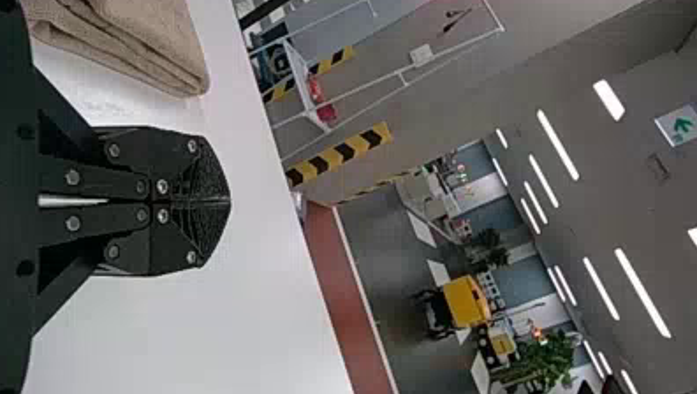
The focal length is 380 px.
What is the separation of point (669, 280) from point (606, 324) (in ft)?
16.031

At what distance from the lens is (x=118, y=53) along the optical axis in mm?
373

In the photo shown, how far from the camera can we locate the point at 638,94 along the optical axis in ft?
10.411

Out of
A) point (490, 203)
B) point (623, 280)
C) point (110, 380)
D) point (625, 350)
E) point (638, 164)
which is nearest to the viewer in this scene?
point (110, 380)

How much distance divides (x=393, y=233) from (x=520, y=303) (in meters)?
10.422

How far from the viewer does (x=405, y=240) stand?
19.154ft

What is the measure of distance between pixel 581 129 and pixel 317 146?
4.003m

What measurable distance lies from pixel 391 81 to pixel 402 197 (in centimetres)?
476.9

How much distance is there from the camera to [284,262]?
1.696 feet

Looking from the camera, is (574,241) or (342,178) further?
(574,241)

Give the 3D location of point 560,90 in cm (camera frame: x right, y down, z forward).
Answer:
(143.8, -72.2, 254.0)

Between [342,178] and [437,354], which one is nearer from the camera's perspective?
[342,178]

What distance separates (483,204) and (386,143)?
1280.4 centimetres

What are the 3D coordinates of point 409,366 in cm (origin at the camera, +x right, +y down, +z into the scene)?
(55.1, 153.8, 342.5)

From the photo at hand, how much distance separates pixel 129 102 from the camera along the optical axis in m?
0.387

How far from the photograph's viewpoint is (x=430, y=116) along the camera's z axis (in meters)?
2.308

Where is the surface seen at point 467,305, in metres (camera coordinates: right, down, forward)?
(1.417, 1.290, 4.502)

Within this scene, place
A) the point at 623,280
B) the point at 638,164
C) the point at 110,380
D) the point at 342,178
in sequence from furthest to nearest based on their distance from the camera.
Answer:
the point at 623,280
the point at 638,164
the point at 342,178
the point at 110,380

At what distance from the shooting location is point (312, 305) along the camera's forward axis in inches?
21.00

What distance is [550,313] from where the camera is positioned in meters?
13.014

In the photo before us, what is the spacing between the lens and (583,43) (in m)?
2.085

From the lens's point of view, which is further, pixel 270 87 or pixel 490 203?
pixel 490 203

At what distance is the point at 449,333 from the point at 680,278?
2.562 metres
